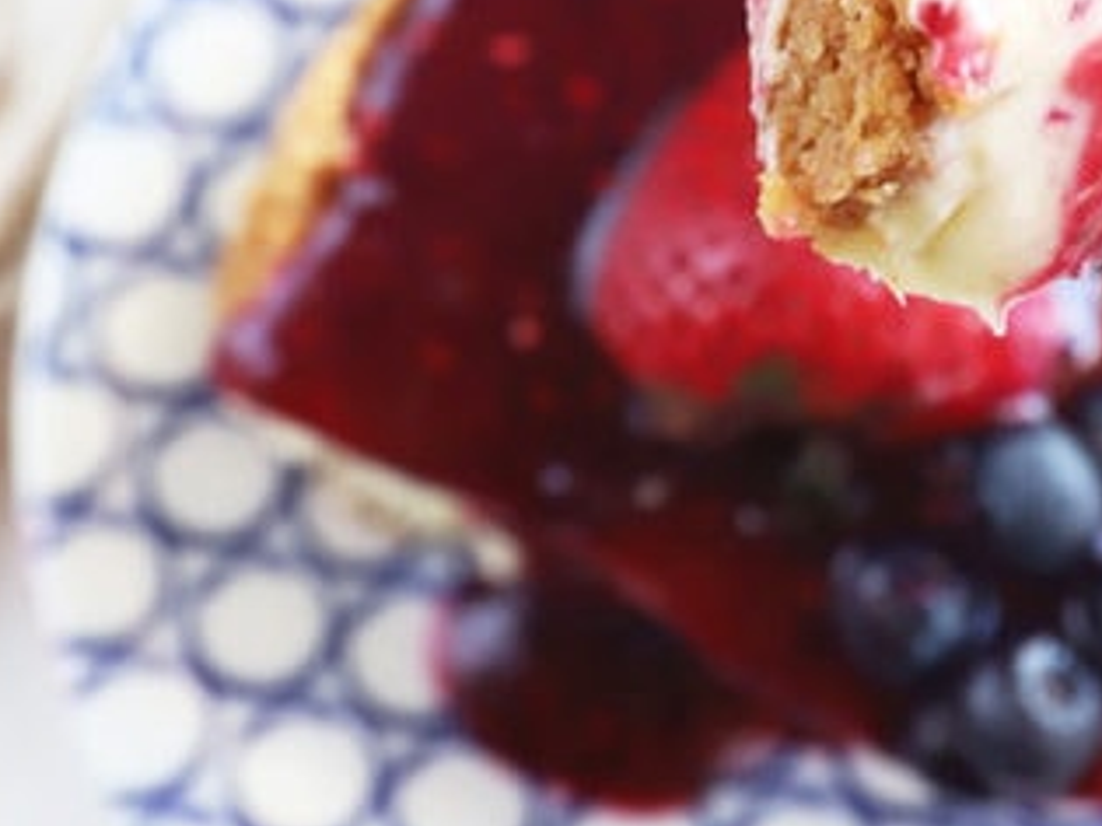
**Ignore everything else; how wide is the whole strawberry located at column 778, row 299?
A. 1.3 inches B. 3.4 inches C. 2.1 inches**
A. 1.3 inches

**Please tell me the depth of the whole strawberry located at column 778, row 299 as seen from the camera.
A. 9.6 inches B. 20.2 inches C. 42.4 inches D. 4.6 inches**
B. 20.2 inches

